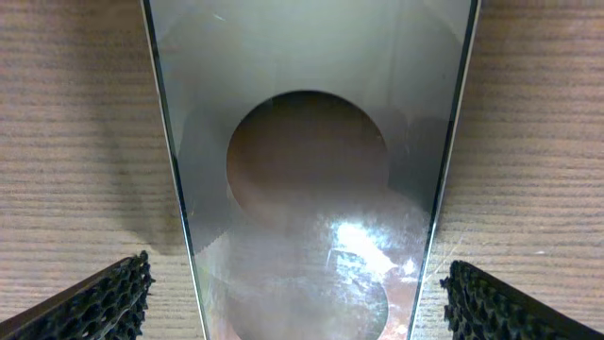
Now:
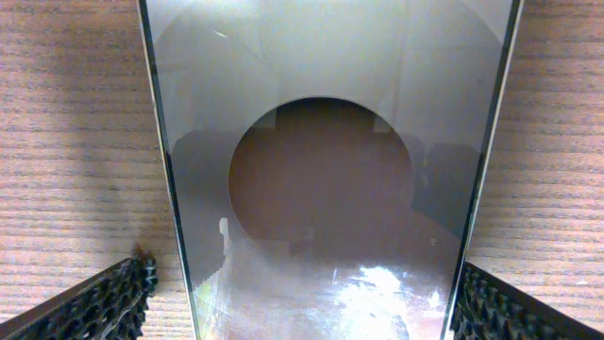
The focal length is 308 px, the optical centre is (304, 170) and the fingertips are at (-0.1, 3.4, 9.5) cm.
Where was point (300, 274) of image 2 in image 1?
[291, 247]
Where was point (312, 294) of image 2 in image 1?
[302, 264]
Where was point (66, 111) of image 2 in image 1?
[77, 103]
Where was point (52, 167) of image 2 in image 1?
[66, 154]
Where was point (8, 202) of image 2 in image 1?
[25, 186]
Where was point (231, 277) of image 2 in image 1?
[230, 250]
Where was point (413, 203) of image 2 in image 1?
[389, 183]
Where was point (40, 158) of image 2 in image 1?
[55, 145]
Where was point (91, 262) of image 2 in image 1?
[103, 239]
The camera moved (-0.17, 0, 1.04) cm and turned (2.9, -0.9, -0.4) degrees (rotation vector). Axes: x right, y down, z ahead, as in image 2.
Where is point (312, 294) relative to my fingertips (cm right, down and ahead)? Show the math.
Same point in image 1: (302, 264)
Lens distortion: small
Corrected for the turn = (302, 264) rotated by (-2.9, 0.9, 0.4) degrees = (306, 281)
Shift in y = 281 − 294 = -13 px
Pixels from centre = 281 − 170 = 111 px
Depth = (focal length × move down − pixels from centre × move ahead) ÷ shift = (308 × 0 − 111 × 1.04) ÷ (-13) = (0 − 115.44) ÷ (-13) = -115.44 ÷ (-13) = 8.9 cm
Right of the camera = (x − centre x) × depth ÷ focal length = (312 − 304) × 8.9 ÷ 308 = 0.2 cm
Down from the camera = (y − centre y) × depth ÷ focal length = (294 − 170) × 8.9 ÷ 308 = 3.6 cm
From the fingertips = (right, down, depth) − fingertips = (0.2, 3.6, 8.9) − (-0.1, 3.4, 9.5) = (0.3, 0.2, -0.6) cm
Between the fingers? yes
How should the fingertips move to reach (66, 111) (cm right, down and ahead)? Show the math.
Same point in image 1: (77, 103)
Lens distortion: small
Corrected for the turn = (77, 103) rotated by (-2.9, 0.9, 0.4) degrees = (87, 118)
Shift in x = 87 − 66 = 21 px
Pixels from centre = 87 − 304 = -217 px
Depth = (focal length × move right − pixels from centre × move ahead) ÷ shift = (308 × (-0.17) − (-217) × 1.04) ÷ 21 = (-52.36 − (-225.68)) ÷ 21 = 173.32 ÷ 21 = 8.3 cm
Right of the camera = (x − centre x) × depth ÷ focal length = (66 − 304) × 8.3 ÷ 308 = -6.4 cm
Down from the camera = (y − centre y) × depth ÷ focal length = (111 − 170) × 8.3 ÷ 308 = -1.6 cm
From the fingertips = (right, down, depth) − fingertips = (-6.4, -1.6, 8.3) − (-0.1, 3.4, 9.5) = (-6.3, -5.0, -1.2) cm
Between the fingers? no
